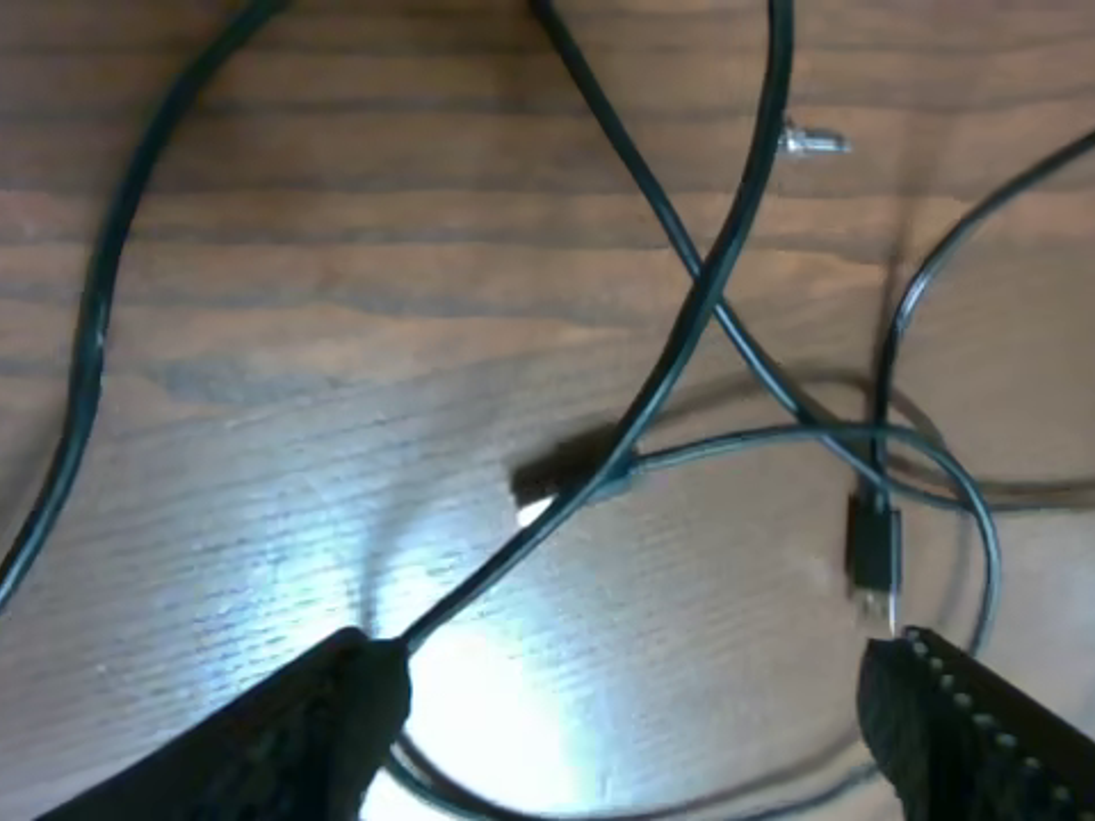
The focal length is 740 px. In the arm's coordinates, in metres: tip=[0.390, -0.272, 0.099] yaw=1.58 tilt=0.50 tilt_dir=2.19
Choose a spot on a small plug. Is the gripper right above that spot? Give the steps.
Small plug: pixel (872, 527)
Spot straight below the gripper: (465, 476)
Gap right in the picture ≈ 0.129 m
Gap up in the picture ≈ -0.028 m
Picture right, in the arm's axes = (cos(yaw), sin(yaw)) = (cos(1.58), sin(1.58)) = (-0.009, 1.000)
Picture up, in the arm's axes = (-sin(yaw), cos(yaw)) = (-1.000, -0.009)
Move = gap right × picture right + gap up × picture up = 0.129 × (-0.009, 1.000) + (-0.028) × (-1.000, -0.009) = (0.027, 0.129) m
Target = tip + move = (0.390, -0.272) + (0.027, 0.129) = (0.417, -0.143) m
Distance to move = √(0.027² + 0.129²) = 0.132 m
Lined up (within 0.02 m)? 0.132 ≥ 0.02, so no
